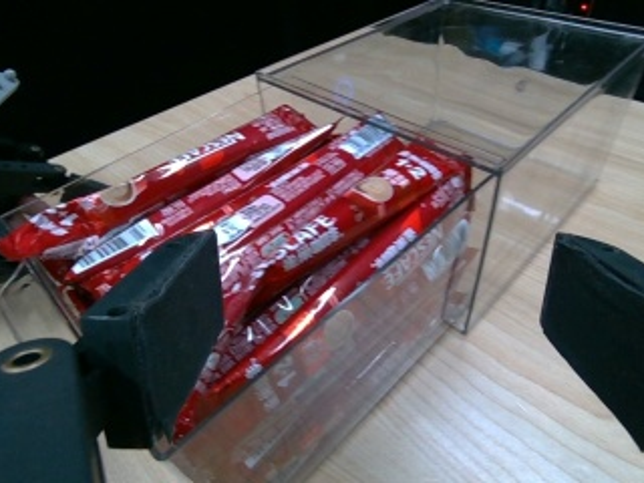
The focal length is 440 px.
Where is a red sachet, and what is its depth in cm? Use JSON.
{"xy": [69, 226], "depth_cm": 17.2}
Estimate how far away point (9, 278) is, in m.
0.234
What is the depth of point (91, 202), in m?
0.173
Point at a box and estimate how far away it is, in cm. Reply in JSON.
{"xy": [498, 83], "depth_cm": 34.7}
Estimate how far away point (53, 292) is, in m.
0.151
